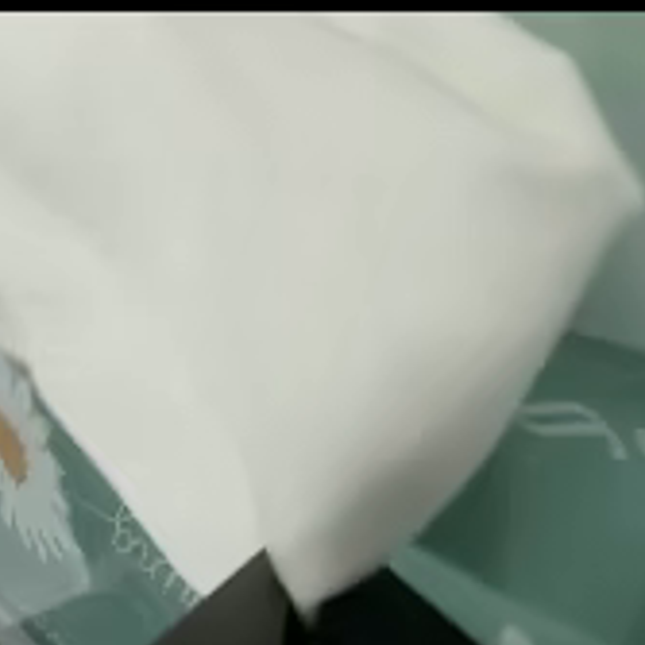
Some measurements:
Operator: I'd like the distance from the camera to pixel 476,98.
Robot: 17.8 centimetres
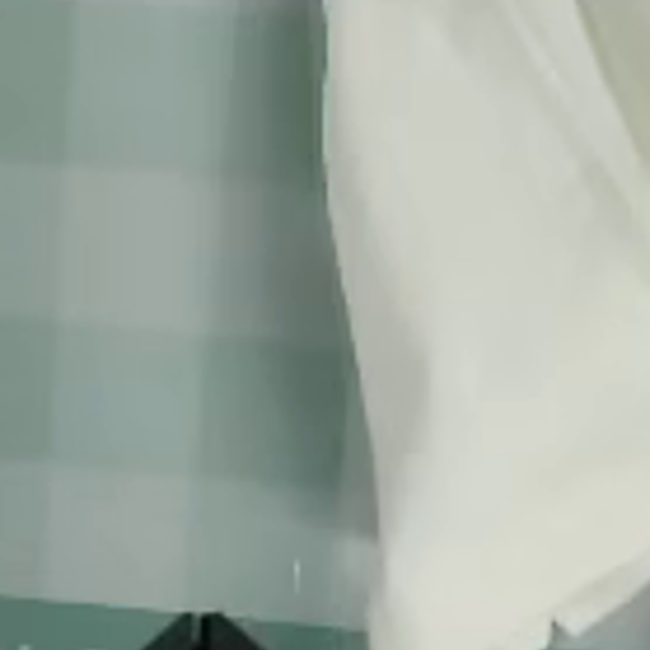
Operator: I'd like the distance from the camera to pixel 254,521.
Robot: 30.5 centimetres
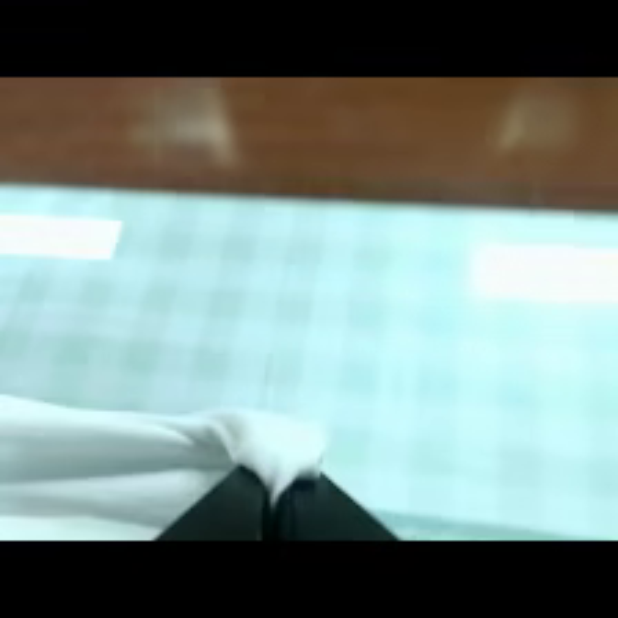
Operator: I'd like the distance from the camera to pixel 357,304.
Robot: 69.5 centimetres
